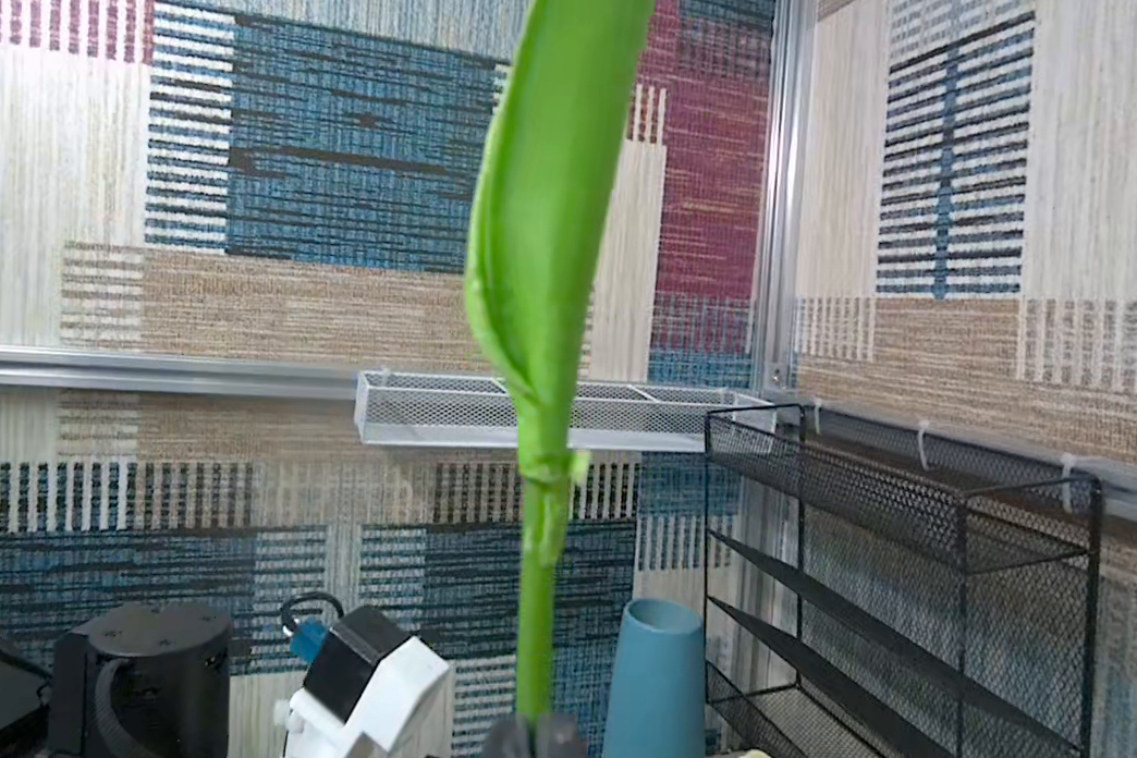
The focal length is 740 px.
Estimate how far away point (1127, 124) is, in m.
0.53
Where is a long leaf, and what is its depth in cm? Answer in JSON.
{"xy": [546, 180], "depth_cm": 9.8}
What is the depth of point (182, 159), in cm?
69.8
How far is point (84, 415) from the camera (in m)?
0.69
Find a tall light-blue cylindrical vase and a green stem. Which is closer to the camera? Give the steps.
Tall light-blue cylindrical vase: at (655, 693), depth ~ 63.8 cm
Green stem: at (546, 498), depth ~ 10.0 cm
Compare the depths: 10.0 < 63.8
Closer to the camera: green stem
